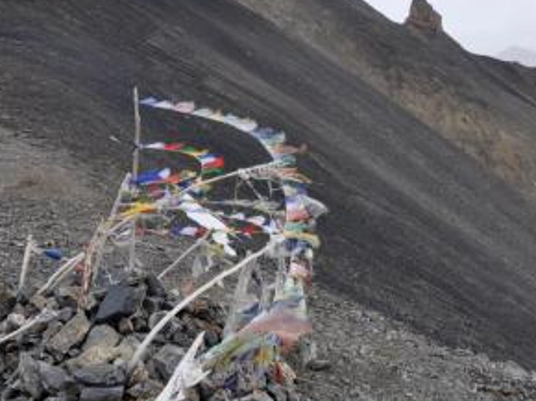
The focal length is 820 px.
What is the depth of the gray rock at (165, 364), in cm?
547.7
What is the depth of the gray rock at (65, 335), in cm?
556.2
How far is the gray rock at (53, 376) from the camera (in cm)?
521.1
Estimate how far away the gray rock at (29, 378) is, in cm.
532.4
